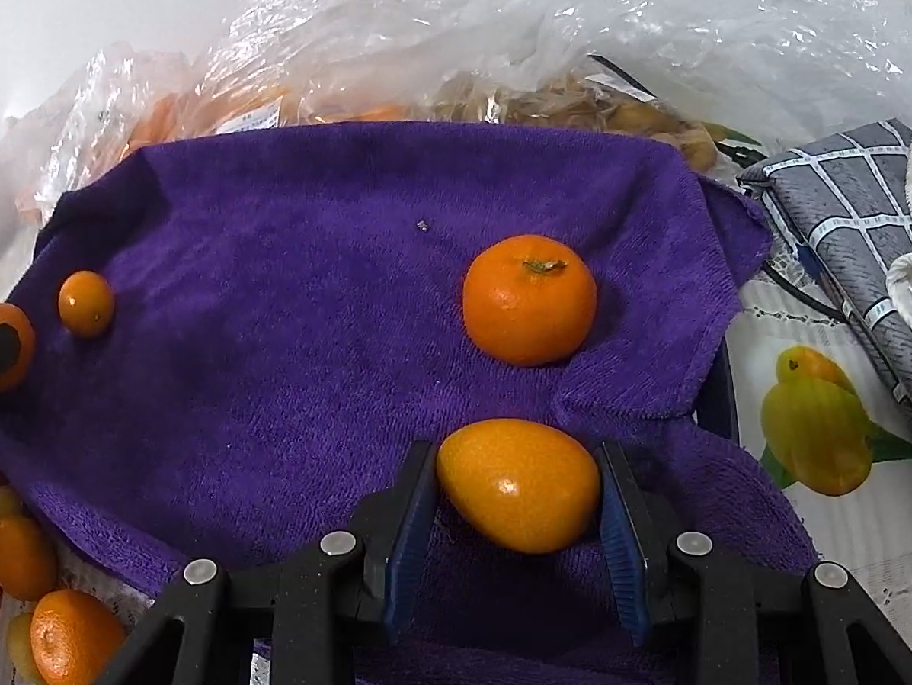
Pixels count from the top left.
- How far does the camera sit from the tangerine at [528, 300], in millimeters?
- ~133 millimeters
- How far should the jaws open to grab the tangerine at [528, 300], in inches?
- ~1.6 inches
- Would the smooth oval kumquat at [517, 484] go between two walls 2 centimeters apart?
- no
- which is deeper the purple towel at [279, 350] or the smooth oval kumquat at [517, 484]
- the purple towel
